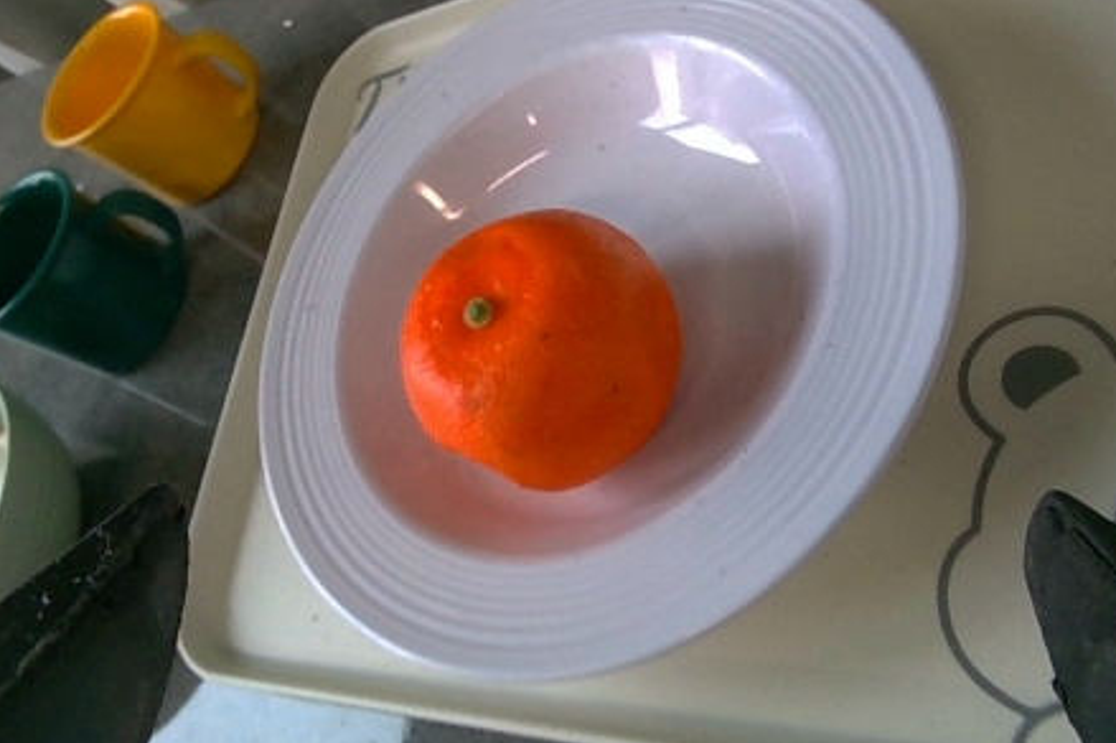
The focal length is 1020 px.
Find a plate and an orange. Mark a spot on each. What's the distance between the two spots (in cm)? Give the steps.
Plate: at (707, 100), depth: about 30.5 cm
Orange: at (542, 329), depth: about 24.3 cm
Difference in the image plane: about 8.4 cm
Depth difference = 30.5 - 24.3 = 6.2 cm
Straight-line distance = sqrt(difference in the image plane^2 + depth difference^2) = sqrt(8.4^2 + 6.2^2) = 10.4 cm
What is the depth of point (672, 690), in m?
0.246
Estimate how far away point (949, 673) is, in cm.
21.5
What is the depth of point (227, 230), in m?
0.456
